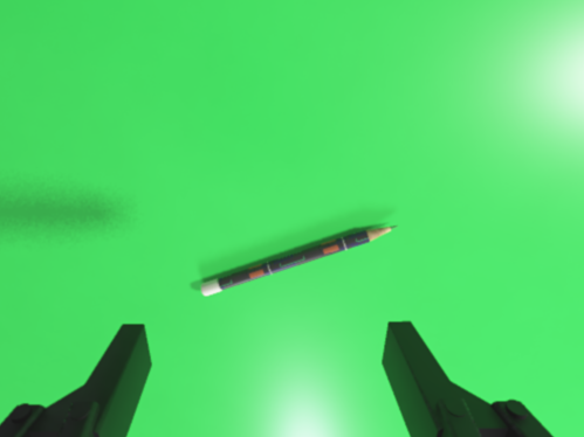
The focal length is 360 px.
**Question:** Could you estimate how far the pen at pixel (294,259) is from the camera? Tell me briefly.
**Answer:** Around 9.2 in.

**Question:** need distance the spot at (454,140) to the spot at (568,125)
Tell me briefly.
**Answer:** Estimated: 2.5 in.

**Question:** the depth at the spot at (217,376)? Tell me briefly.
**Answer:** 11.4 in or so.

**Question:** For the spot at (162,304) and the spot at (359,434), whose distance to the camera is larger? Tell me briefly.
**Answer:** The spot at (359,434), by depth.

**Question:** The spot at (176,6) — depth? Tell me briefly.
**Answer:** That's 6.8 in.

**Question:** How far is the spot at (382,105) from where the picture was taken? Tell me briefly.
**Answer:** Roughly 8.0 in from the viewpoint.

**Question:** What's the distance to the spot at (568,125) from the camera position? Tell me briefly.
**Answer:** Depth: 8.5 in.

